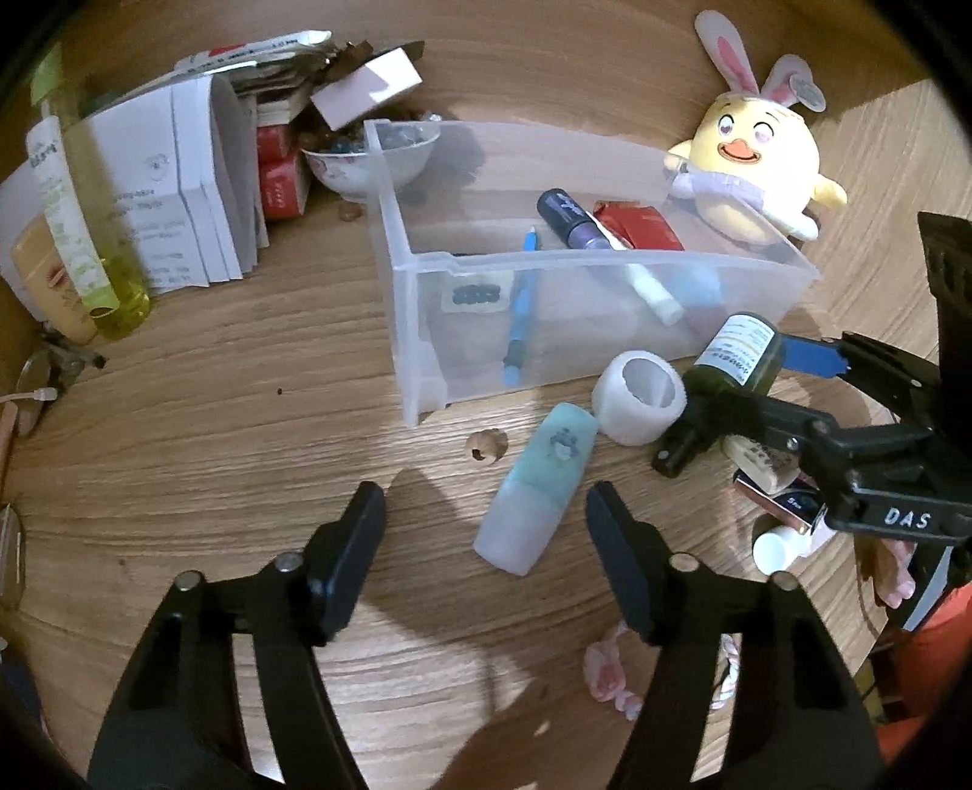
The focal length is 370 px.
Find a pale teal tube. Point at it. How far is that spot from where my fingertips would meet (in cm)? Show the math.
Where the fingertips would meet: pixel (484, 490), depth: about 13.1 cm
Pale teal tube: pixel (538, 487), depth: about 12.6 cm
Forward = object depth - fingertip depth = 12.6 - 13.1 = -0.5 cm
Right of the fingertips: about 1.9 cm
Down from the fingertips: about -0.2 cm
Distance = sqrt(forward^2 + right^2 + down^2) = sqrt((-0.5)^2 + 1.9^2 + (-0.2)^2) = 2.0 cm
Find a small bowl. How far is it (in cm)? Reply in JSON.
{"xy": [342, 174], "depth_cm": 21.1}
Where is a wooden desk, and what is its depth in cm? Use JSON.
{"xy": [213, 438], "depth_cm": 13.2}
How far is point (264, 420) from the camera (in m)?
0.142
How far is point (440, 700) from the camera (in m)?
0.091
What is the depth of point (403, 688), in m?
0.092
